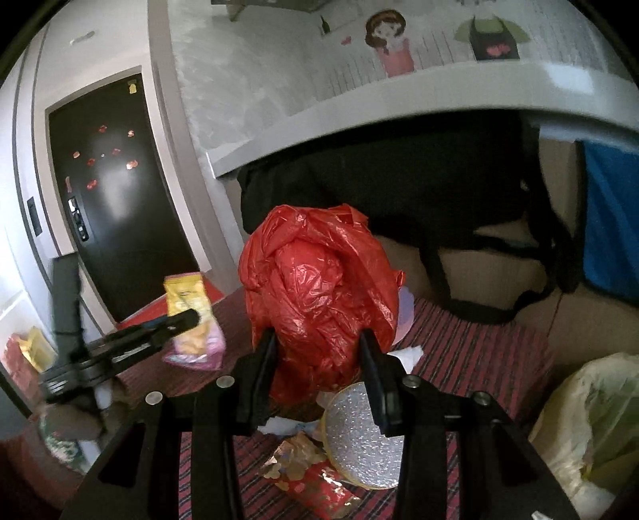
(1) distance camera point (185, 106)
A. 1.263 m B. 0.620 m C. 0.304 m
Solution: B
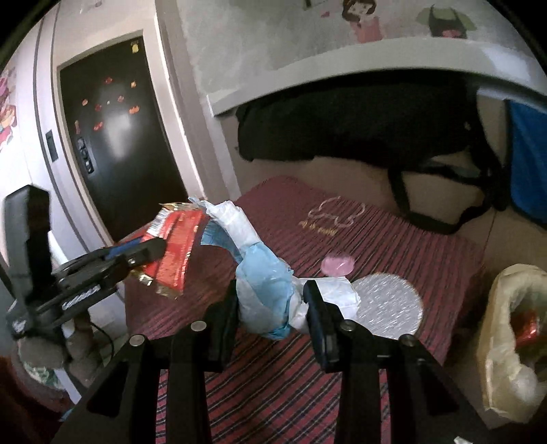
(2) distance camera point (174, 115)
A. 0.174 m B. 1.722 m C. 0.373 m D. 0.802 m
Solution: B
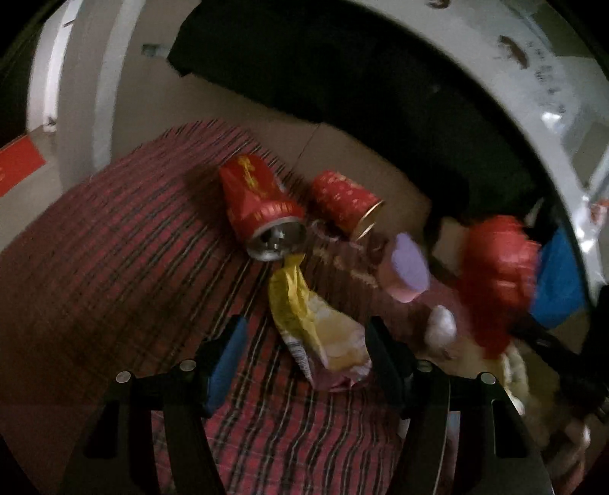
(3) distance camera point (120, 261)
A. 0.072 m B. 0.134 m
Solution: B
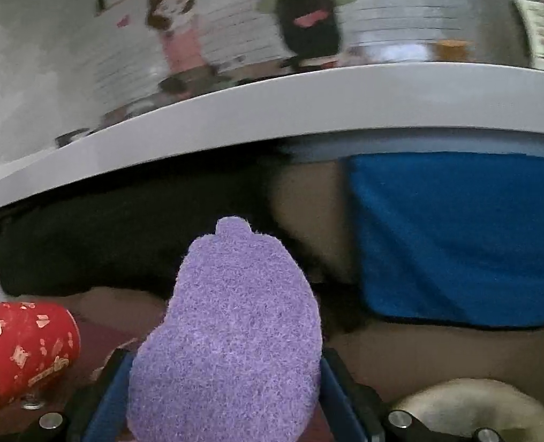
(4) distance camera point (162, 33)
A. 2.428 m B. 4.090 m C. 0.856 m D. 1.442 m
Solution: C
